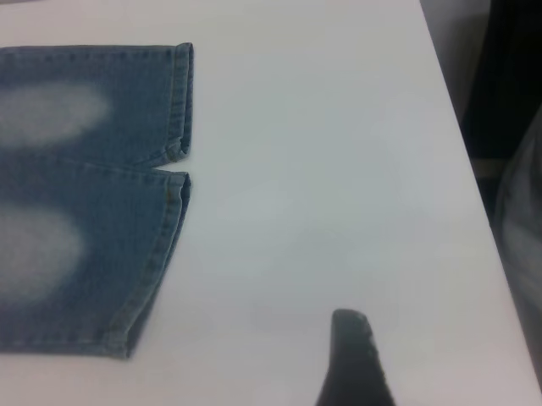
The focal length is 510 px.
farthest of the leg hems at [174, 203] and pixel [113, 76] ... pixel [113, 76]
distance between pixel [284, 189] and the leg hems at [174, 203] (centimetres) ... 10.8
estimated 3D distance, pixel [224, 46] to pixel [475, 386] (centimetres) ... 44.6
